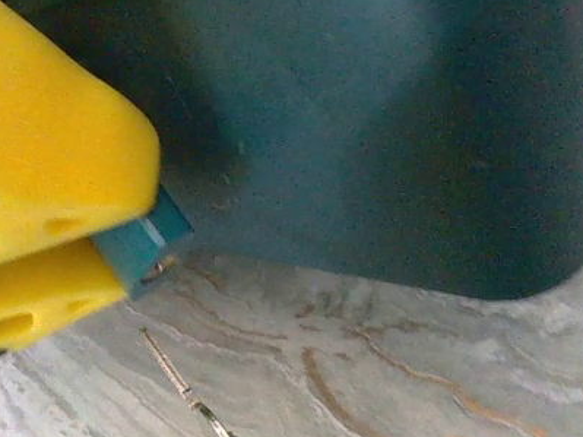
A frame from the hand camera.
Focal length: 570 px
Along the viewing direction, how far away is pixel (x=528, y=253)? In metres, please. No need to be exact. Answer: 0.08 metres.
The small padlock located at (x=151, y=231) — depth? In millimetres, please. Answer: 85 millimetres.
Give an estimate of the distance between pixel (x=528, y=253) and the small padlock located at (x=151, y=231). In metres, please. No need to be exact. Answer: 0.05 metres.
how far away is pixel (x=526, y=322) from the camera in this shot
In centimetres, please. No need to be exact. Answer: 12 centimetres.
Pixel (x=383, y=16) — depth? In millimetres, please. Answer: 64 millimetres.
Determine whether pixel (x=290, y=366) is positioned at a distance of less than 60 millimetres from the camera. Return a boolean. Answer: False
